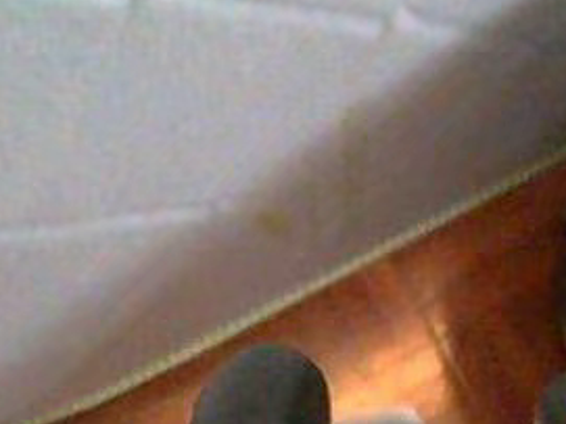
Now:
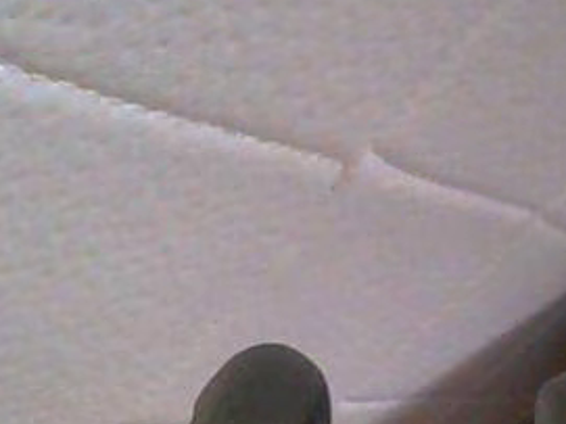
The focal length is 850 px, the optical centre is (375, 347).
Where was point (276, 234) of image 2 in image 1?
out of view
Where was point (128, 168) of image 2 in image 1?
out of view
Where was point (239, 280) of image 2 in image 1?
out of view
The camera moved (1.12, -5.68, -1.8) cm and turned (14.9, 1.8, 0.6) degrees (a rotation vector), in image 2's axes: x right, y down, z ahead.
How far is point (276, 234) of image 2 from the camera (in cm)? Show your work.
In image 1: out of view, so can't triangulate
Depth ≈ 19.9 cm
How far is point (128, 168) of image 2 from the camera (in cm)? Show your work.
In image 1: out of view, so can't triangulate
Depth ≈ 15.3 cm
